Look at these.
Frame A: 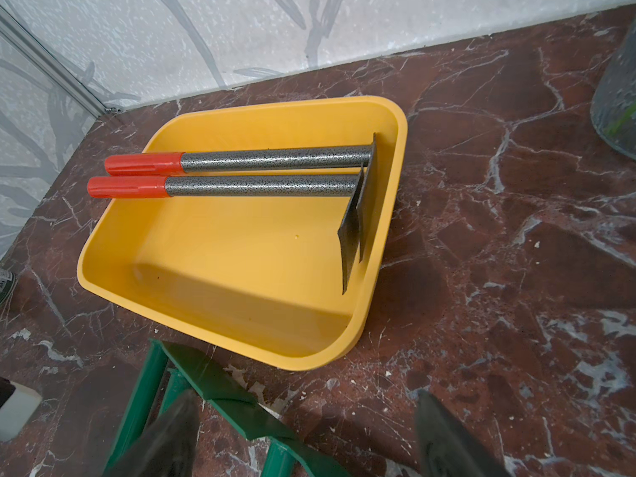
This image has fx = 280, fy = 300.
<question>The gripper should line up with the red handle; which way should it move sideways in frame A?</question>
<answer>left</answer>
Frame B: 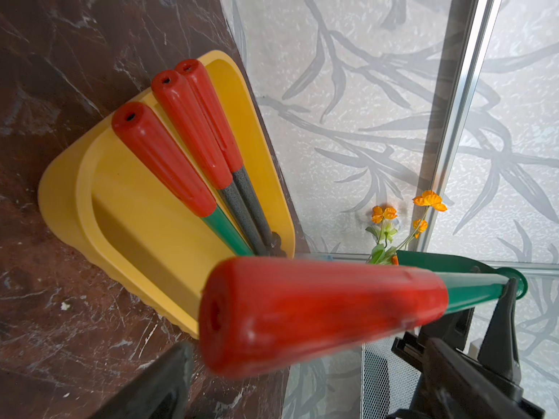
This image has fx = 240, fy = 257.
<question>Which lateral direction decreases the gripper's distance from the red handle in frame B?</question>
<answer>left</answer>
